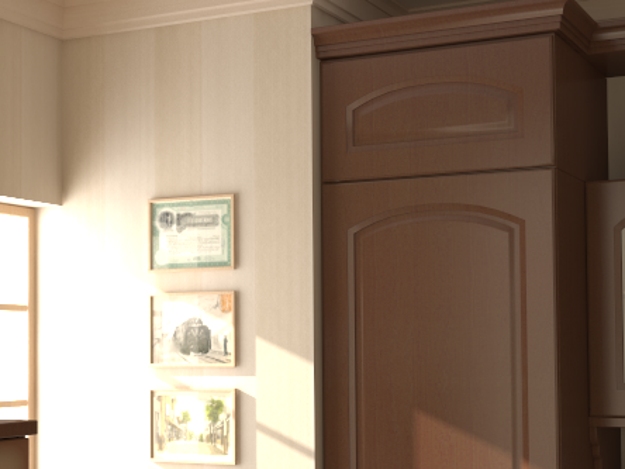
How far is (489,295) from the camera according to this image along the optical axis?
119 inches

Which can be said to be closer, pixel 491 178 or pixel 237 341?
pixel 491 178

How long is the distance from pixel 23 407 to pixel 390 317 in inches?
44.0

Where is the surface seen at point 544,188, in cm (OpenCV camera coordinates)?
(54, -11, 298)

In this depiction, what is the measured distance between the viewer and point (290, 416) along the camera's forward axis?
317cm

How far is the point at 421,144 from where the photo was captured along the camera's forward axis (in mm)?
3120

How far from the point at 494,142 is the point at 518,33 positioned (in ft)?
0.87

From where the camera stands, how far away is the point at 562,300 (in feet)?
9.79

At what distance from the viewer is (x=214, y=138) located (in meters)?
3.33

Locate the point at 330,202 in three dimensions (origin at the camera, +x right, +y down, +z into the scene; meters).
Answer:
(0.04, -0.08, 3.21)

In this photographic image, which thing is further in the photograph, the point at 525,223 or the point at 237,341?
the point at 237,341

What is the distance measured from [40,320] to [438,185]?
1.22 meters

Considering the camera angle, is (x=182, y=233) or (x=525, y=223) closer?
(x=525, y=223)

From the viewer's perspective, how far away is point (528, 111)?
9.87 ft

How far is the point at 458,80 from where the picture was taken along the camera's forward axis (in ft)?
10.2

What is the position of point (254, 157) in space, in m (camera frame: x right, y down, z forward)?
(-0.15, -0.20, 3.27)

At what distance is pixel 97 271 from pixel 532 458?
1301 mm

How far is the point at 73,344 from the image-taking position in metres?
3.47

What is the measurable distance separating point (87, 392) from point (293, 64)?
3.50 feet

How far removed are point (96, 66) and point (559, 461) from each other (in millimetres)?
1657

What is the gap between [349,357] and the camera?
3.15 m
